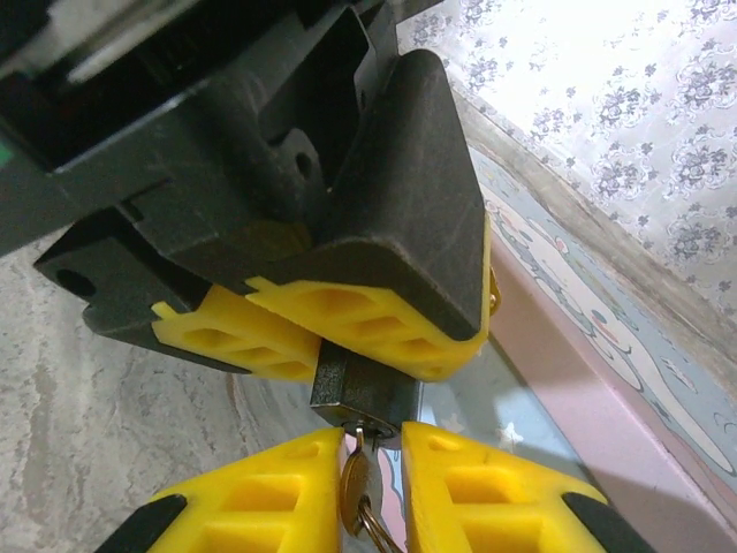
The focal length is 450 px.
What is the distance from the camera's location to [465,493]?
0.238 ft

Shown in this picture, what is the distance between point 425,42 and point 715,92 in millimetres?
376

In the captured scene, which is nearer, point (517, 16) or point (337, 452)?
point (337, 452)

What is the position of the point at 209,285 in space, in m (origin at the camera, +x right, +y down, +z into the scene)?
(-0.025, 0.001, 0.070)

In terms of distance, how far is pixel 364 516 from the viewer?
0.268 feet

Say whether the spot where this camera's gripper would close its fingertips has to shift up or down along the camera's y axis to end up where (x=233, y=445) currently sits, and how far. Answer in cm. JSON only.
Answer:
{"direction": "down", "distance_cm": 2.1}

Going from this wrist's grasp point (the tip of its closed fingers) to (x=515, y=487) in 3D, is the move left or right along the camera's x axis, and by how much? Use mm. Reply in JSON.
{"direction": "right", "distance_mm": 21}

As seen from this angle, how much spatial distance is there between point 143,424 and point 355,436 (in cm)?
8.4

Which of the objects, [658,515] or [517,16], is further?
[517,16]

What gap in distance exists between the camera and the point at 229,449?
5.82 inches

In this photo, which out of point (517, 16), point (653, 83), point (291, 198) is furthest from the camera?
point (517, 16)

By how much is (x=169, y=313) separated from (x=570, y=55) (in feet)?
2.072

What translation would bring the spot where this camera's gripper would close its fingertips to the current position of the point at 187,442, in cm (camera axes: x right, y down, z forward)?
(-6.0, 1.8, 5.0)

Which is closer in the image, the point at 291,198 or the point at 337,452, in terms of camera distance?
the point at 291,198

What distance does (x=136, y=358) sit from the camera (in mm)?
154

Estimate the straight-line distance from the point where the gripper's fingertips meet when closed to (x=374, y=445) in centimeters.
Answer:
0.2

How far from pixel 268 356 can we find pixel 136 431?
0.257 ft

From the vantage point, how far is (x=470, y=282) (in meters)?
0.073

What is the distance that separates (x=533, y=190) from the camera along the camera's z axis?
0.481 m

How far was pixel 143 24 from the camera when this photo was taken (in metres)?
0.040

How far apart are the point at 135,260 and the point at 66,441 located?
10.0 centimetres

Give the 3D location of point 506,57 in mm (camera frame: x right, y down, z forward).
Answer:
(184, -298, 604)

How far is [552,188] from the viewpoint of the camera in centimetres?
51.9

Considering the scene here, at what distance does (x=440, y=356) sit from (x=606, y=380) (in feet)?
0.132

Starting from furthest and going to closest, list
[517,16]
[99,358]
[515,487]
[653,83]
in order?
[517,16]
[653,83]
[99,358]
[515,487]

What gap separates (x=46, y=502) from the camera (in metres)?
0.117

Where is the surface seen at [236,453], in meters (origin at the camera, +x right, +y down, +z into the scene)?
(-0.044, 0.058, 0.148)
